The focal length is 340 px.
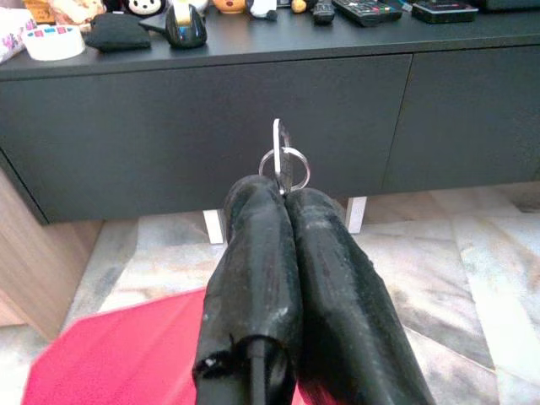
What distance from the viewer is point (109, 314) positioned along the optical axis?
353 mm

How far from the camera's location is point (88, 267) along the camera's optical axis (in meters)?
0.986

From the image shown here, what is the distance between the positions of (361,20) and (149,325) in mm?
679

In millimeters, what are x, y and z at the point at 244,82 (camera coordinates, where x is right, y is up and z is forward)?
(-41, 203, 619)

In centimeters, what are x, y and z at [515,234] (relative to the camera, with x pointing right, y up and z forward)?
(75.6, -12.4, 102.6)

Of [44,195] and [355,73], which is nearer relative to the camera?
[355,73]

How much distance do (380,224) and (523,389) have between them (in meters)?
0.516

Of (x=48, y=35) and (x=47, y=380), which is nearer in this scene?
(x=47, y=380)

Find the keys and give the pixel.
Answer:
(283, 164)

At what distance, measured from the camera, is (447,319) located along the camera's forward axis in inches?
32.39

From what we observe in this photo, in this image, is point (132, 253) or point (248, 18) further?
point (132, 253)

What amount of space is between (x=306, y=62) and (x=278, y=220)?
0.595 meters

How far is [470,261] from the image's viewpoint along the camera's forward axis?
0.953 meters

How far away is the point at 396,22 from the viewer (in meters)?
0.718

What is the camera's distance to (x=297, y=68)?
2.012ft

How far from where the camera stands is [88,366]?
12.22 inches

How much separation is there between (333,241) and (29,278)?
86.1 cm

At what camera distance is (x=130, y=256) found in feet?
3.323
